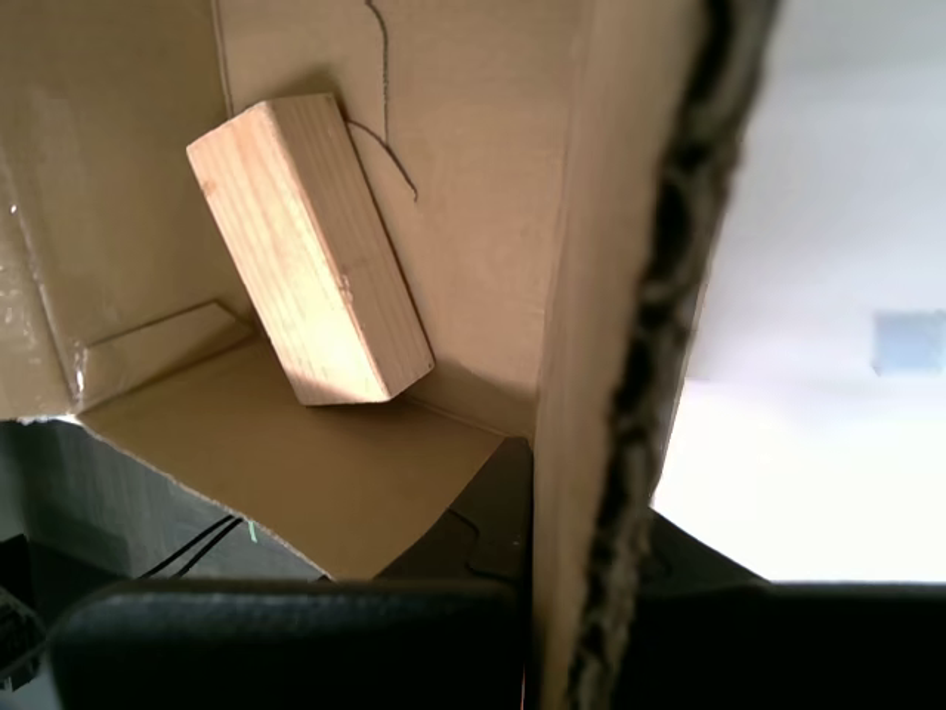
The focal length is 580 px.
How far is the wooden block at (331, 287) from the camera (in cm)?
22.3
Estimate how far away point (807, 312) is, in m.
0.188
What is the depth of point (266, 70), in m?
0.258
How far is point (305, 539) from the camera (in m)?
0.205
